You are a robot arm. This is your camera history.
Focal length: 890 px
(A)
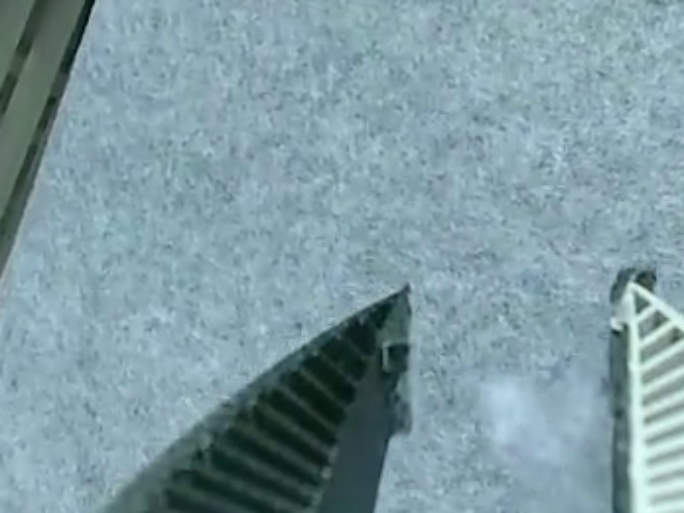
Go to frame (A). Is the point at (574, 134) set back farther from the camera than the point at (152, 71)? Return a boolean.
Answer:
False
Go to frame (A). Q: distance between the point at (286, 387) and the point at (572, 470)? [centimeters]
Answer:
15.8 centimeters.
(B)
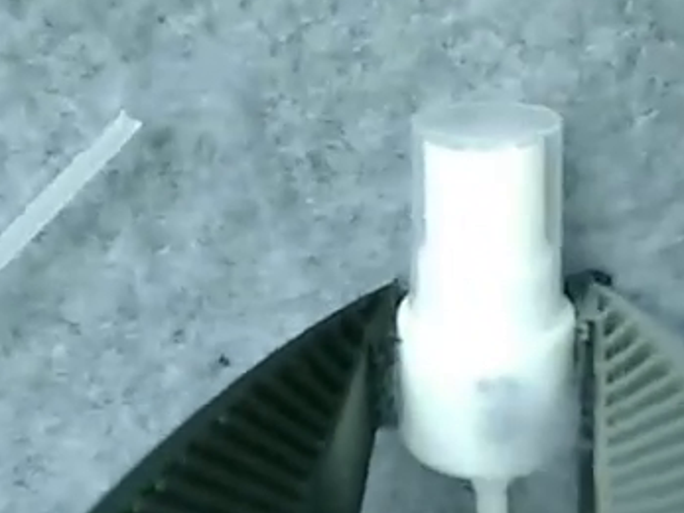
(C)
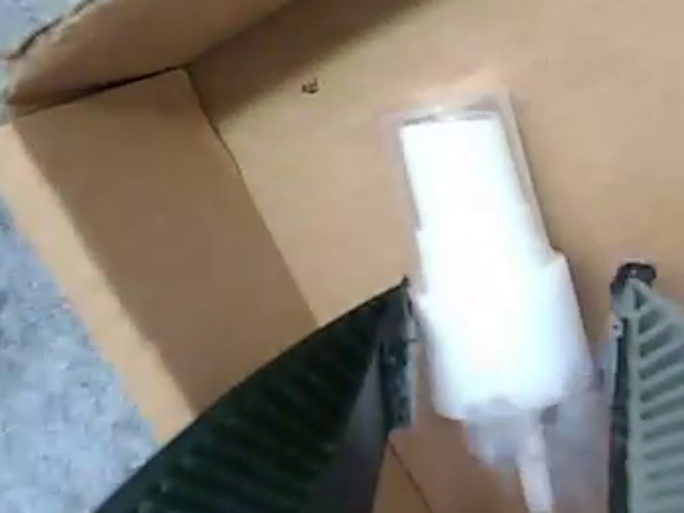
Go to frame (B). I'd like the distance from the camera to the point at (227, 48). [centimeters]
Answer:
10.4 centimeters.
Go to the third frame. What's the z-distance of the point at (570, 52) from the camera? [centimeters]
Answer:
11.6 centimeters.
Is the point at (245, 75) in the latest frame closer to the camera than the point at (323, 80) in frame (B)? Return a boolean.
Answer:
False
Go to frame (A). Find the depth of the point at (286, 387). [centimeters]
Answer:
11.3 centimeters.
